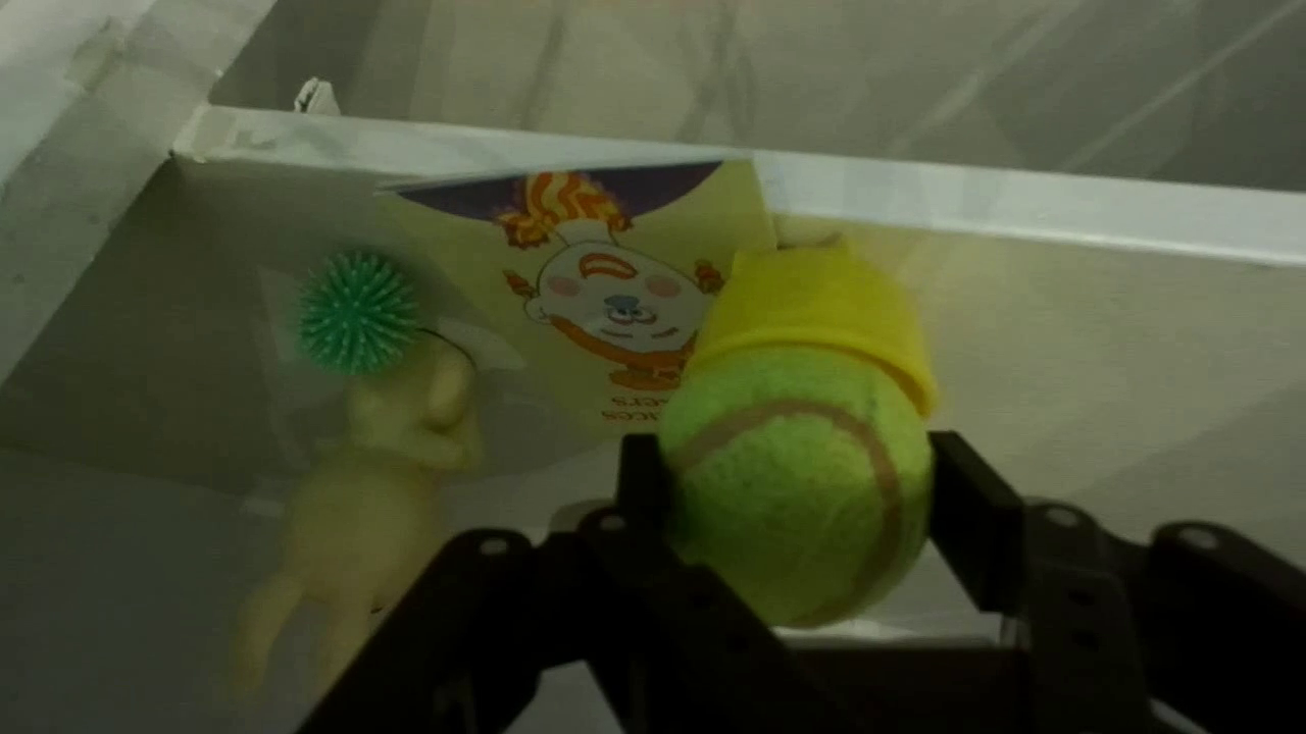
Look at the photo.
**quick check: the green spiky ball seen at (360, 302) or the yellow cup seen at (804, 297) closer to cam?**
The yellow cup is the nearer one.

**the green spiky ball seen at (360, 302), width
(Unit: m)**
I'd estimate 0.034 m.

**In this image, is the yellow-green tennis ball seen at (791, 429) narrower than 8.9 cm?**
Yep.

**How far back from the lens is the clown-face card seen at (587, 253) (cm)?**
Close to 20.3 cm.

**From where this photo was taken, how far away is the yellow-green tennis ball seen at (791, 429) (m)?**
Estimated at 0.147 m.

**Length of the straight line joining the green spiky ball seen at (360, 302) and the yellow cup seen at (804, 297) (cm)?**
It comes to 13.6 cm.

